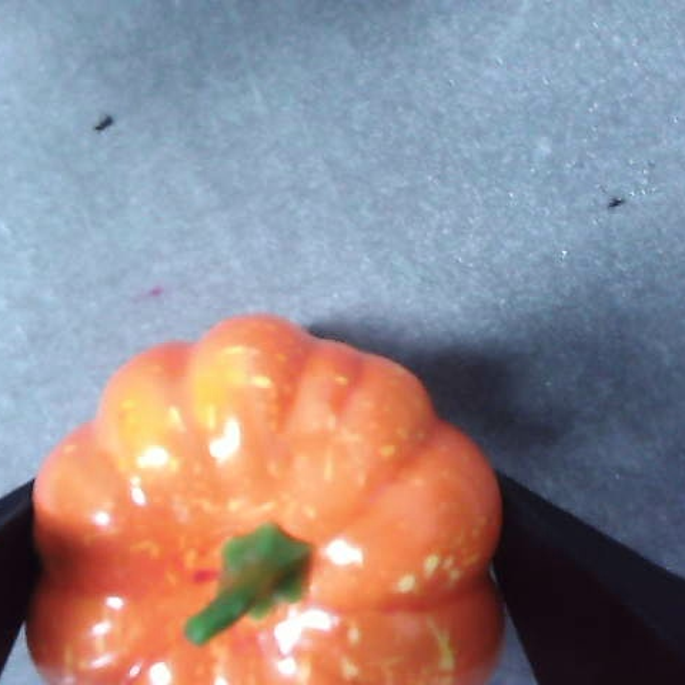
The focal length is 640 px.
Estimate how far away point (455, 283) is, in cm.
14.8
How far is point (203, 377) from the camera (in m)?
0.100
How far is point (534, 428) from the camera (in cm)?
14.5
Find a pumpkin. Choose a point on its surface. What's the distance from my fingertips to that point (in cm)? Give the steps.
Where the fingertips would meet: pixel (272, 495), depth: about 12.3 cm
Pumpkin: pixel (270, 414), depth: about 9.6 cm
Ahead = object depth - fingertip depth = 9.6 - 12.3 = -2.7 cm
Right of the fingertips: about 0.0 cm
Down from the fingertips: about -1.9 cm
Straight-line distance = sqrt(ahead^2 + right^2 + down^2) = sqrt((-2.7)^2 + 0.0^2 + (-1.9)^2) = 3.3 cm
